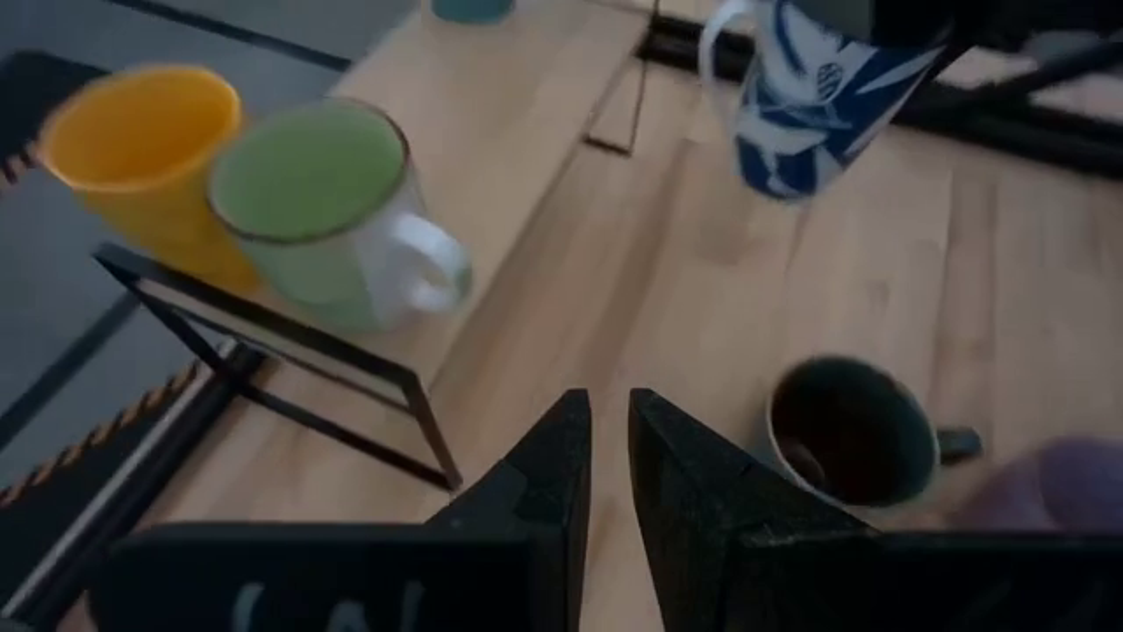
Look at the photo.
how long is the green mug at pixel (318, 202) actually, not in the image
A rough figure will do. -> 12 cm
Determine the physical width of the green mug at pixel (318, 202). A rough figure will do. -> 8 cm
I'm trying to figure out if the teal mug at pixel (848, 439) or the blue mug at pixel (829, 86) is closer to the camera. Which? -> the blue mug
